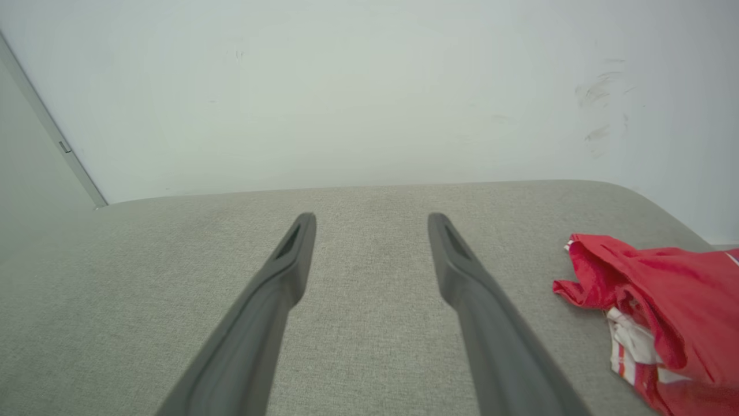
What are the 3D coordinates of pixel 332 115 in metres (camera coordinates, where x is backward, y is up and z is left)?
(-0.649, 0.206, 0.084)

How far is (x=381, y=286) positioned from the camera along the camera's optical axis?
0.29m

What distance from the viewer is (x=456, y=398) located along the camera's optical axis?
0.669 feet

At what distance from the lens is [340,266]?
328 mm

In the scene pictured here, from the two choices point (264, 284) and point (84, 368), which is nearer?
point (264, 284)

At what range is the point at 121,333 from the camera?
285 mm

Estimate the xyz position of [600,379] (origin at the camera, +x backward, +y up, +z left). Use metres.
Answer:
(-0.203, -0.133, -0.176)

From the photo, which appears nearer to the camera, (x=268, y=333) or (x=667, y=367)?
(x=268, y=333)

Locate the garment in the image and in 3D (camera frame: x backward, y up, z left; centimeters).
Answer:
(664, 301), at (-19.9, -7.3, -22.2)

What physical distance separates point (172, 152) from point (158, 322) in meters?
0.64

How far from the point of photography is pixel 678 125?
0.55 meters

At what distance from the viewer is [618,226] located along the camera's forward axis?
1.140 feet

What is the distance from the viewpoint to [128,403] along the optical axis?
227 millimetres

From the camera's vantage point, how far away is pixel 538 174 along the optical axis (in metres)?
0.64

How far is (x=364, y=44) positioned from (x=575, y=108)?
1.486 ft

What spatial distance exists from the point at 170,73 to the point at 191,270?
0.56 m

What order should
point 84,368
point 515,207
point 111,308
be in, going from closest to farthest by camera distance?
point 84,368 → point 111,308 → point 515,207

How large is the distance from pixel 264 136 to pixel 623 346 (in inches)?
28.71
